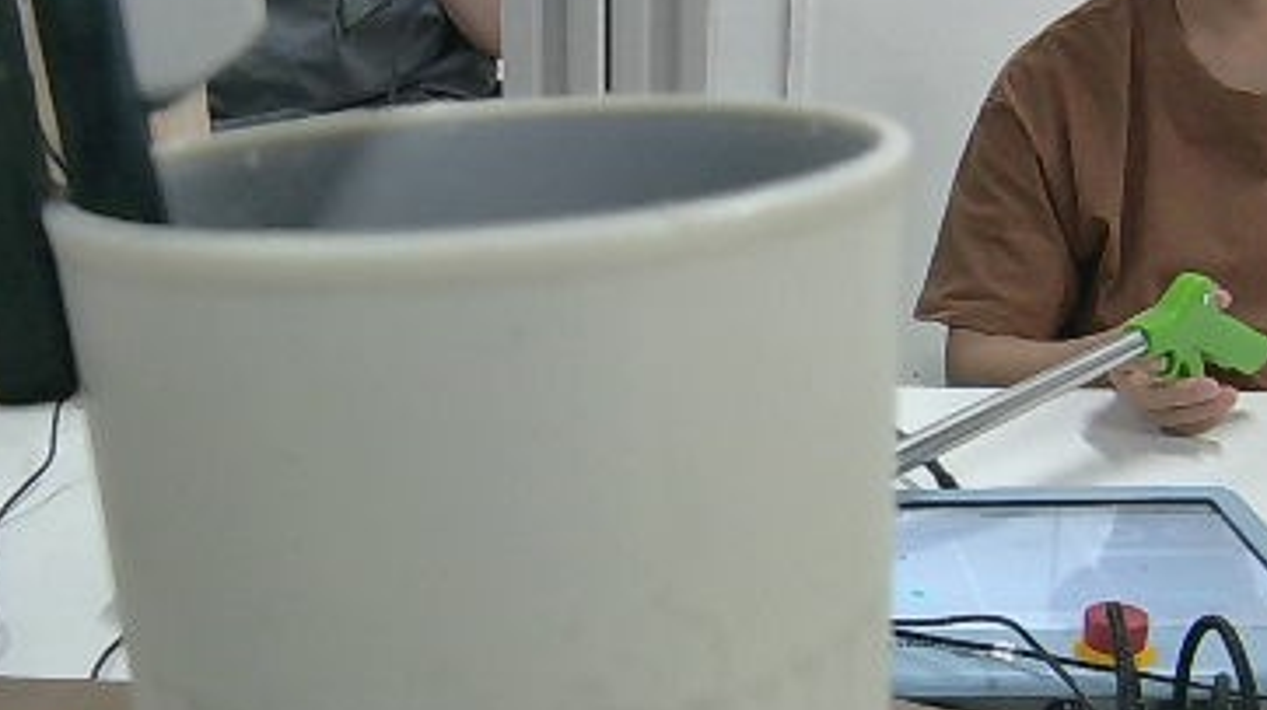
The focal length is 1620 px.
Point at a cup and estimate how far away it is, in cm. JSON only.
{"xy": [488, 403], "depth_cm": 10.9}
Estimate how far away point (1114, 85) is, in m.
1.384
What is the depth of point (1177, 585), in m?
0.823
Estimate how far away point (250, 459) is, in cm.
11.4
